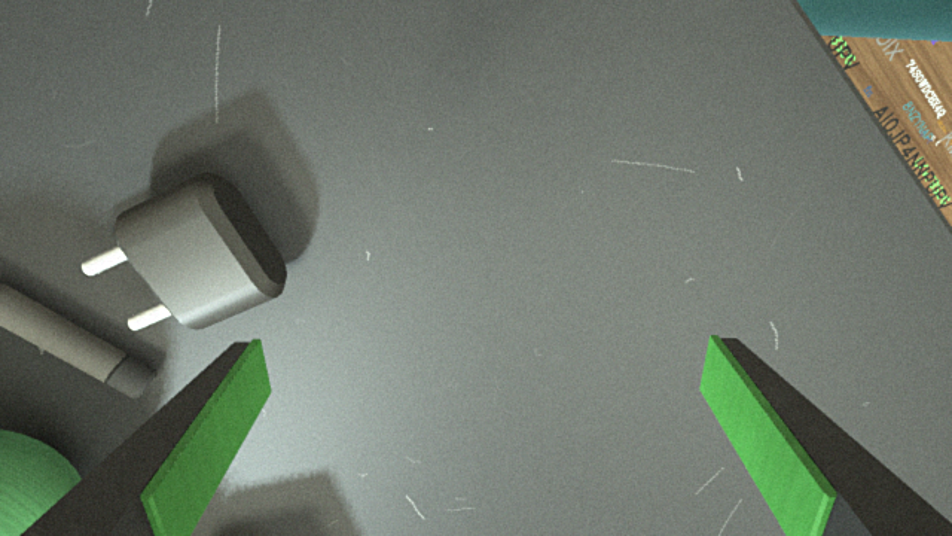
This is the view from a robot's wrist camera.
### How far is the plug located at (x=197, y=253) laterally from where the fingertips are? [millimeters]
72 millimeters left

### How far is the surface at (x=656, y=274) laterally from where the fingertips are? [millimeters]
51 millimeters right

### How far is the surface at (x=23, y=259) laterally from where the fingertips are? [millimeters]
134 millimeters left

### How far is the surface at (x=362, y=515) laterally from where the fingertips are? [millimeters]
44 millimeters left

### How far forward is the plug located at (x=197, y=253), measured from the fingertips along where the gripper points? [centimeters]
4.1 centimeters

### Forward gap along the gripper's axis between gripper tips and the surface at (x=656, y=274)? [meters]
0.060 meters

